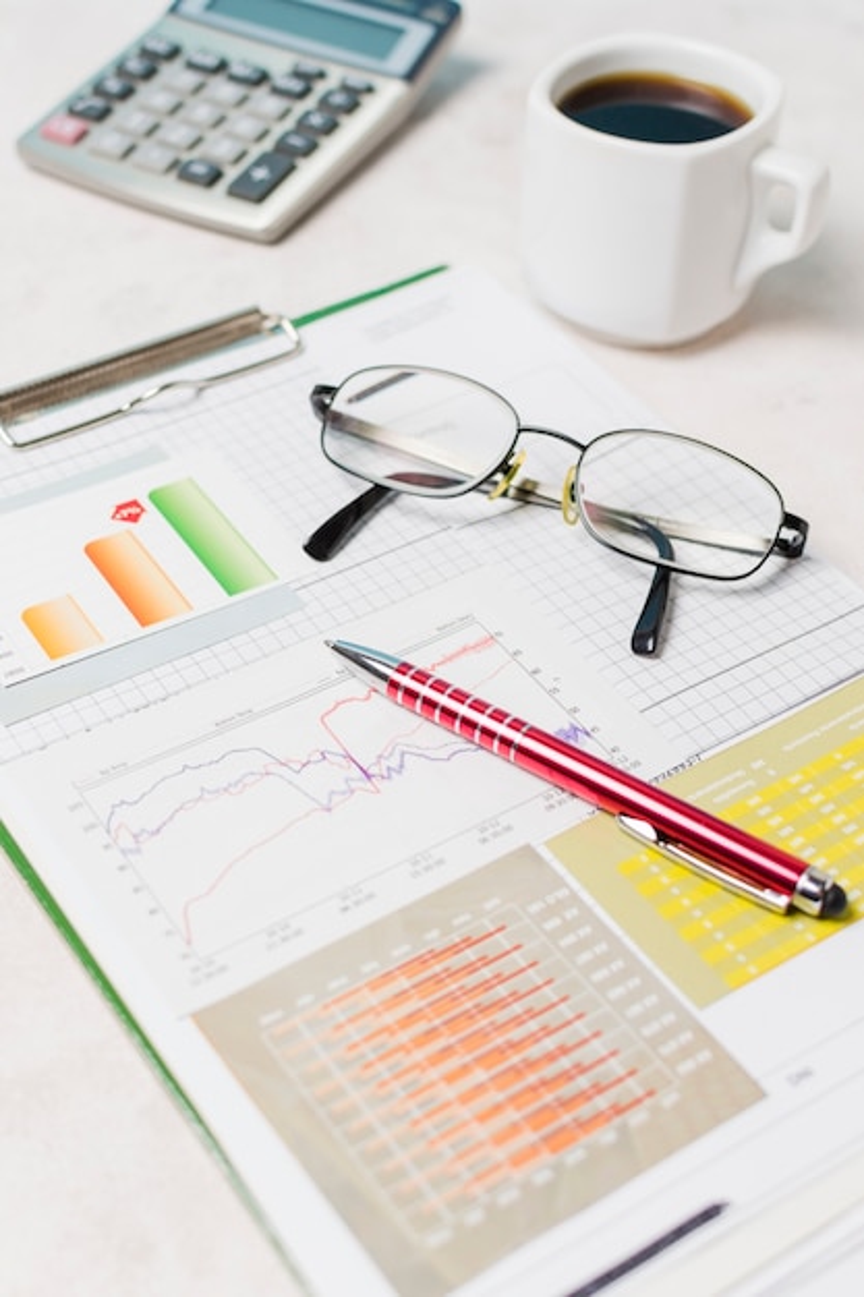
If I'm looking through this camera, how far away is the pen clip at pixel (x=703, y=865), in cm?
Approximately 53.5 cm

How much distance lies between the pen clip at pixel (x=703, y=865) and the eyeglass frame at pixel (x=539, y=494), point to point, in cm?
Approximately 13.8 cm

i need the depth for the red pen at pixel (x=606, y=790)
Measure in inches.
Approximately 21.5 in

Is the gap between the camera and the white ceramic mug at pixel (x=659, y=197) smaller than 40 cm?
No

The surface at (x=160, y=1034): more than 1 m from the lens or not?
No

